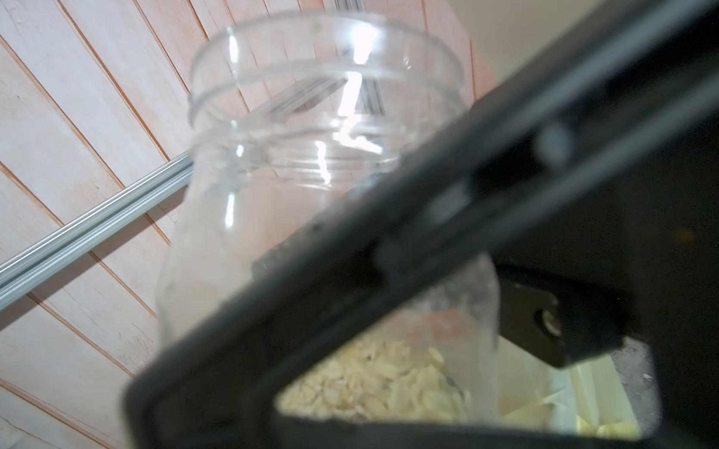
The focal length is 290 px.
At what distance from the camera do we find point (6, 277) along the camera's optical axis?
0.25m

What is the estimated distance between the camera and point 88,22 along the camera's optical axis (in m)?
0.31

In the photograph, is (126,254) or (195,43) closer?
(126,254)

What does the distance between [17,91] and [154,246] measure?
202mm

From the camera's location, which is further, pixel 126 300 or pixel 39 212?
pixel 126 300

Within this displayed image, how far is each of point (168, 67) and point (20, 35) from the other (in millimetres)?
135

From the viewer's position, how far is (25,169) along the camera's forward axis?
0.931 feet

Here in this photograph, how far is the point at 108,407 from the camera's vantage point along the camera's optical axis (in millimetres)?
352

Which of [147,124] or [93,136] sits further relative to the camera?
[147,124]

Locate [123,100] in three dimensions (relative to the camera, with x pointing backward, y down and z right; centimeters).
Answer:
(-34.3, -14.5, -29.5)

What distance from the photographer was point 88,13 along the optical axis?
313 millimetres

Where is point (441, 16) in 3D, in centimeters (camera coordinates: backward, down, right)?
(-51.8, -33.2, 13.7)

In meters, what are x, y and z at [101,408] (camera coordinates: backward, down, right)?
(-0.348, 0.227, -0.341)

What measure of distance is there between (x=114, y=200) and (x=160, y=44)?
0.663 feet

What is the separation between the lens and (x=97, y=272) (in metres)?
0.34

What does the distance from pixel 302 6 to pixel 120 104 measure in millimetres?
343

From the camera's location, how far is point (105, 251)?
34.1cm

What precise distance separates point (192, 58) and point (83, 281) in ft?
1.02

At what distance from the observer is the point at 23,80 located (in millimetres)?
280

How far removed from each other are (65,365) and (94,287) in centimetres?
8.9

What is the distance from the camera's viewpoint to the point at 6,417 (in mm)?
278
